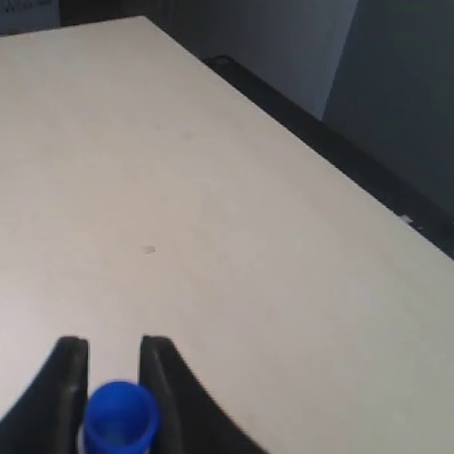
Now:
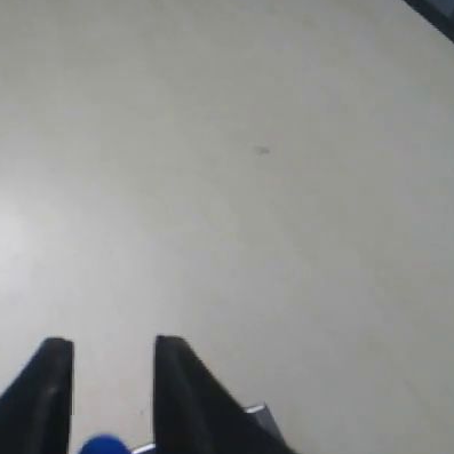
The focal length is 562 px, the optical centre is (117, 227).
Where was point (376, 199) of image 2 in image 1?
[248, 284]
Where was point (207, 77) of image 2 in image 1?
[97, 187]
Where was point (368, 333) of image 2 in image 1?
[248, 407]
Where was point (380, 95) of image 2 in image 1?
[246, 193]
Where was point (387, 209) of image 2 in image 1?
[258, 292]
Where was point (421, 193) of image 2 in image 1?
[285, 275]
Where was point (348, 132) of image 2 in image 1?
[221, 226]
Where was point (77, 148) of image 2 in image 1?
out of view
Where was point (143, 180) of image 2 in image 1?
[41, 285]
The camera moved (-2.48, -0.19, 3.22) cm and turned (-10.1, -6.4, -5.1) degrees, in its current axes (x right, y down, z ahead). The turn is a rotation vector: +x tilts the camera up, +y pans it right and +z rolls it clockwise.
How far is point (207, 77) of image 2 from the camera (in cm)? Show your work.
Same point in image 1: (97, 187)
Lens distortion: small
Without the rotation = (97, 187) rotated by (10.1, 6.4, 5.1) degrees = (169, 86)
Disparity in x = 169 - 207 = -38 px
Pixels from centre = 169 - 117 = 52 px
Depth = (focal length * move right - pixels from centre * move ahead) / disparity = (562 * (-2.48) - 52 * 3.22) / (-38) = (-1393.76 - 167.44) / (-38) = -1561.2 / (-38) = 41.1 cm
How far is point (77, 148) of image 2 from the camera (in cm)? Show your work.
Same point in image 1: out of view, so can't triangulate
Estimated depth ~ 37.4 cm
